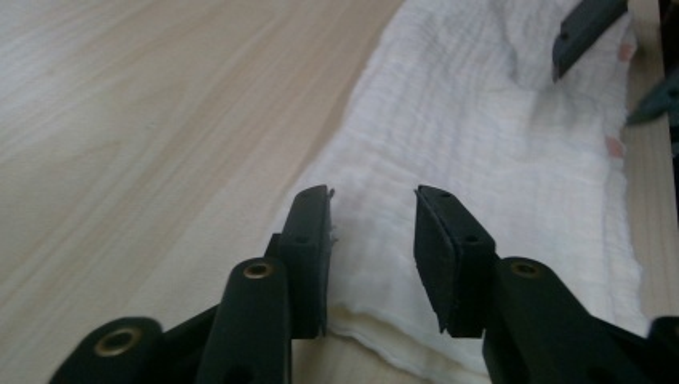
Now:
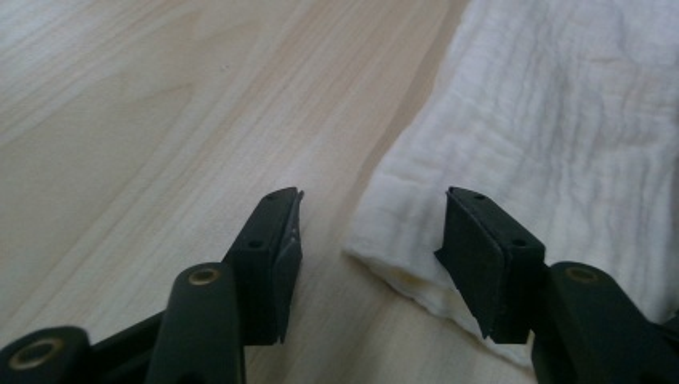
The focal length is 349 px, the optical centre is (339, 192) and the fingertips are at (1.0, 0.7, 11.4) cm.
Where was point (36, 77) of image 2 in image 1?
out of view
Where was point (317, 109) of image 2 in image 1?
[233, 155]
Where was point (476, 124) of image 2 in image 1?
[370, 154]
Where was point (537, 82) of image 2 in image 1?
[431, 114]
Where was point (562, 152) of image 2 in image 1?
[460, 173]
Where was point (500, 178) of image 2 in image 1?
[396, 202]
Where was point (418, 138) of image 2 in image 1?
[317, 173]
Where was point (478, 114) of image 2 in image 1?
[371, 146]
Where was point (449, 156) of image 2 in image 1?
[346, 186]
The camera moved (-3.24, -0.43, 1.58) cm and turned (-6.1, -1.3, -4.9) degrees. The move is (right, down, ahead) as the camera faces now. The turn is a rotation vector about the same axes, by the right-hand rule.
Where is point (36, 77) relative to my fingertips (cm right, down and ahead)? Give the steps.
Match in image 1: out of view, so can't triangulate
Estimated depth ≈ 11.9 cm
Right of the camera ≈ -10.5 cm
Down from the camera ≈ -4.0 cm
From the fingertips = (right, down, depth) − fingertips = (-10.5, -4.0, 11.9) − (1.0, 0.7, 11.4) = (-11.5, -4.7, 0.5) cm
Is that point where the fingertips would close? no
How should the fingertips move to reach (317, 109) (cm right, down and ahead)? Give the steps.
Match in image 1: (233, 155)
Lens distortion: small
With the camera's turn undone = (233, 155) rotated by (6.1, 1.3, 4.9) degrees = (245, 108)
Disparity in x = 245 − 317 = -72 px
Pixels from centre = 245 − 339 = -94 px
Depth = (focal length × move right − pixels from centre × move ahead) / disparity = (349 × (-3.24) − (-94) × 1.58) / (-72) = (-1130.76 − (-148.52)) / (-72) = -982.24 / (-72) = 13.6 cm
Right of the camera = (x − centre x) × depth / focal length = (317 − 339) × 13.6 / 349 = -0.9 cm
Down from the camera = (y − centre y) × depth / focal length = (109 − 192) × 13.6 / 349 = -3.2 cm
From the fingertips = (right, down, depth) − fingertips = (-0.9, -3.2, 13.6) − (1.0, 0.7, 11.4) = (-1.9, -3.9, 2.2) cm
Is that point where the fingertips would close? no
